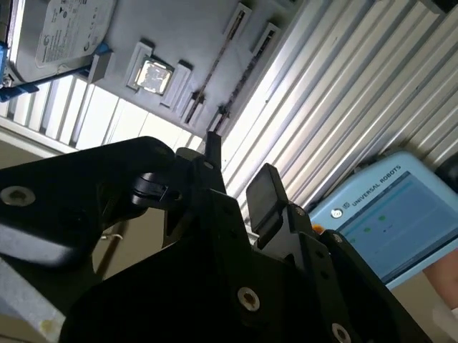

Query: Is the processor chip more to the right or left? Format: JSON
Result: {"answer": "left"}
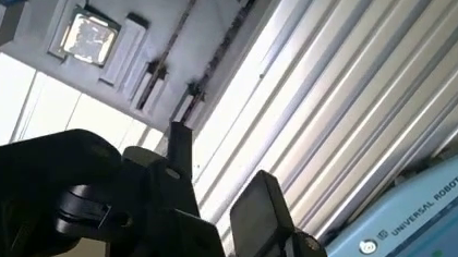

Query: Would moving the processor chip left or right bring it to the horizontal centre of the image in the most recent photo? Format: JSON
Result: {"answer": "right"}
